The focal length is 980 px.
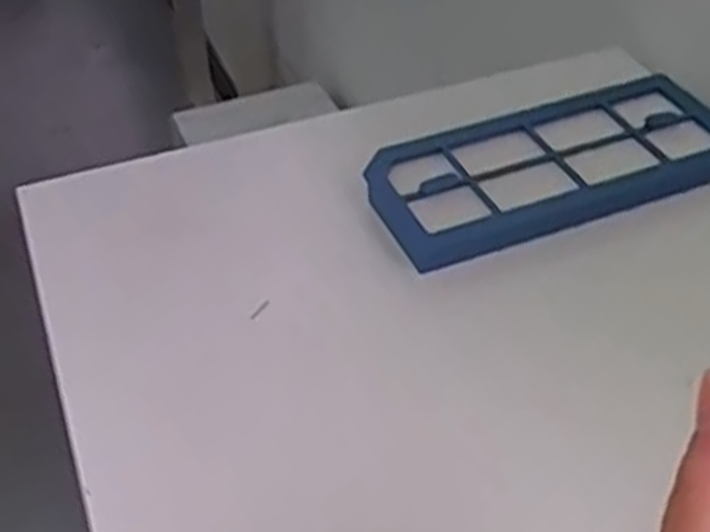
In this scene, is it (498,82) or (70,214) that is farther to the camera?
(498,82)

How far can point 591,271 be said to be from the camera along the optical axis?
0.545m

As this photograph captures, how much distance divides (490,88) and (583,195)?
15.9 cm

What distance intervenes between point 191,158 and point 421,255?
177 mm

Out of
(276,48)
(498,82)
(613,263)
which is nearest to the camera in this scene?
(613,263)

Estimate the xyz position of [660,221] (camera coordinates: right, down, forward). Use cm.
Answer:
(16.8, -2.5, 53.7)

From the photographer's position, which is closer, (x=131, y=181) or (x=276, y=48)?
(x=131, y=181)

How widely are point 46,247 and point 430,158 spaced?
0.764ft

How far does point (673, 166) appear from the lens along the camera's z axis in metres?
0.529

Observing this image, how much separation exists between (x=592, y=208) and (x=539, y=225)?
0.036 m

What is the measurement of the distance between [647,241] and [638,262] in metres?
0.013

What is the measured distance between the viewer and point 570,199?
1.675 ft

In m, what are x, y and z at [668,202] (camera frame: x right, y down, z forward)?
(0.172, -0.035, 0.535)

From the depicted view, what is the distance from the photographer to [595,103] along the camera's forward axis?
1.874ft

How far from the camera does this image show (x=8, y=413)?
5.259 ft

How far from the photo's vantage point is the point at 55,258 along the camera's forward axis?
585 millimetres

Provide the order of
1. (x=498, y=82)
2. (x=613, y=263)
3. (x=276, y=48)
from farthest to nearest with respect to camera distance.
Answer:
(x=276, y=48) → (x=498, y=82) → (x=613, y=263)

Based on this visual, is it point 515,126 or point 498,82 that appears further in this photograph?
point 498,82

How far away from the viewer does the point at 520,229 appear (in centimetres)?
49.9

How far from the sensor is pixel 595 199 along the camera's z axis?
20.35 inches

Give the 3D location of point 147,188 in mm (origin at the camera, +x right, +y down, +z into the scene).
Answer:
(-124, -46, 585)

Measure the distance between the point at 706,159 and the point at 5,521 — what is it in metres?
1.494

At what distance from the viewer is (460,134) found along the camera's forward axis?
552 millimetres
